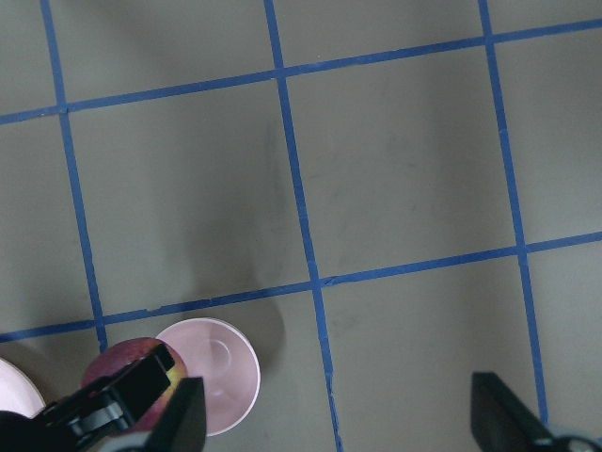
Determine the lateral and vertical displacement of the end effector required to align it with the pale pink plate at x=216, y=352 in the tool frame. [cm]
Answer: Left 11 centimeters and down 12 centimeters.
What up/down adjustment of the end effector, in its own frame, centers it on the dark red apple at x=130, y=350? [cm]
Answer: Down 6 centimeters.
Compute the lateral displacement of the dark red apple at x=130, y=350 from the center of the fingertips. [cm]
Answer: Left 16 centimeters.
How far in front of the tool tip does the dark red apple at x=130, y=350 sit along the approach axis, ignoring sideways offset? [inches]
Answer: 8 inches.
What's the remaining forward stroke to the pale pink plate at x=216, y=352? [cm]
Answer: 32 centimeters.
